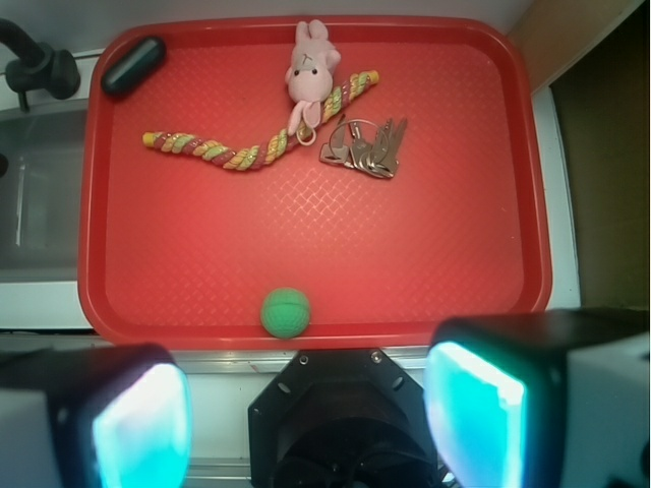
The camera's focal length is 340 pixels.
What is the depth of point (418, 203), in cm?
29.6
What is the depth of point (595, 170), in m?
0.273
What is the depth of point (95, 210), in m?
0.288
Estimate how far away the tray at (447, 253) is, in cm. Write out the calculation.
Actual size ≈ 40.5 cm
Edge pixels: (83, 183), (541, 183)
Size in pixels = 541 - 83 = 458 px
Distance from the camera = focal length × actual size / size in pixels = 340 × 40.5 / 458 = 30.1 cm
